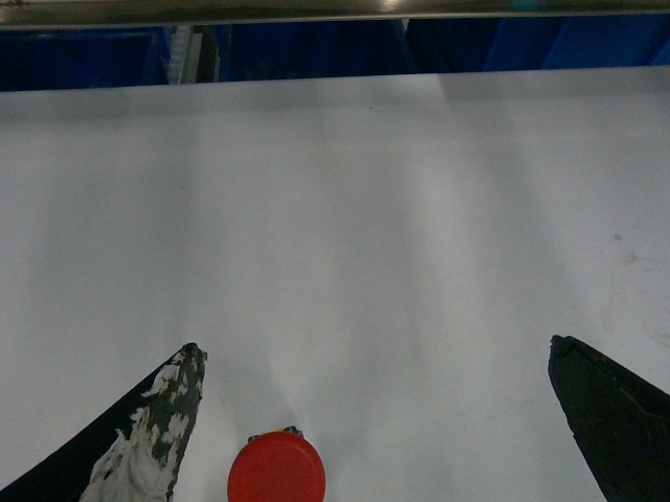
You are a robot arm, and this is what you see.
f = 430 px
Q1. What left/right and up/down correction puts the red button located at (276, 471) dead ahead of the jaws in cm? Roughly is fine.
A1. I'd say 3 cm to the left and 8 cm down.

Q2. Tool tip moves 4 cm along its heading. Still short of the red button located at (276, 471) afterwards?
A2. No.

